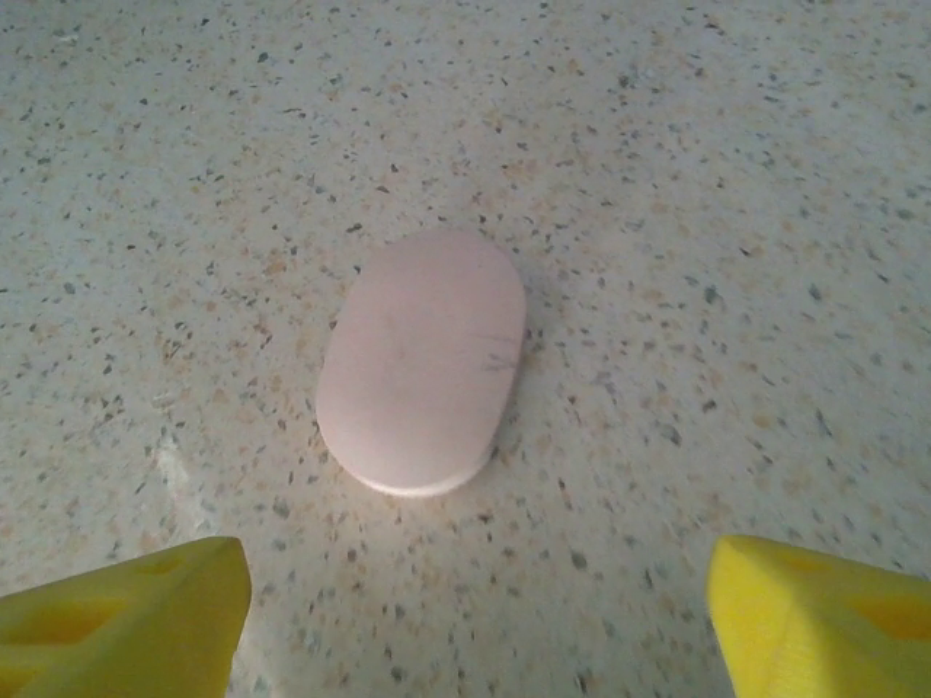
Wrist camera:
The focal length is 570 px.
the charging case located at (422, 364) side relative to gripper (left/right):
left
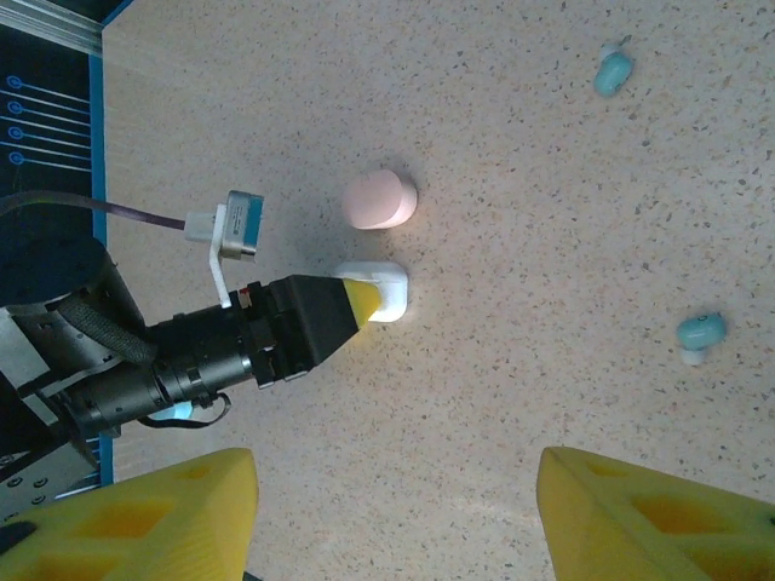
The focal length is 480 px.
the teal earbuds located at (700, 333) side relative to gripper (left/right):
right
